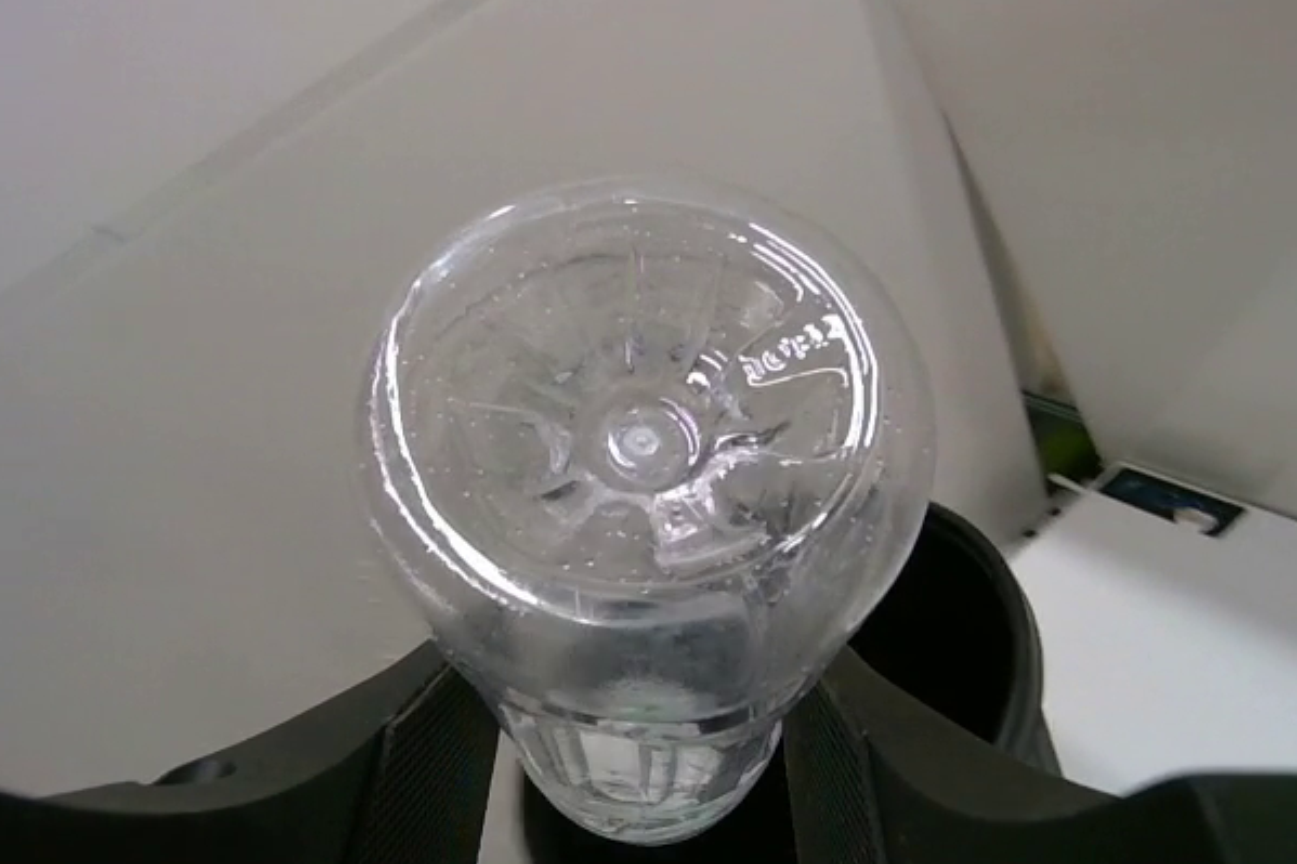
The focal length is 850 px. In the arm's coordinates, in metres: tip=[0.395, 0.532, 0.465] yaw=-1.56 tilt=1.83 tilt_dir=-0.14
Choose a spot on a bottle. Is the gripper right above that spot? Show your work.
Bottle: at (648, 427)
Where the gripper would land: below the picture
Error right in the picture: about 0.024 m
Error up in the picture: about -0.013 m (measured parallel to the ground, though from here the point appears above the landing spot)
Picture right, in the arm's axes = (cos(yaw), sin(yaw)) = (cos(-1.56), sin(-1.56)) = (0.011, -1.000)
Picture up, in the arm's axes = (-sin(yaw), cos(yaw)) = (1.000, 0.011)
Move = error right * picture right + error up * picture up = 0.024 * (0.011, -1.000) + (-0.013) * (1.000, 0.011) = (-0.013, -0.024) m
Goal = tip + move = (0.395, 0.532) + (-0.013, -0.024) = (0.382, 0.508) m
Distance to move = sqrt((-0.013)^2 + (-0.024)^2) = 0.027 m
Lined up (within 0.02 m)? 0.027 >= 0.02, so no
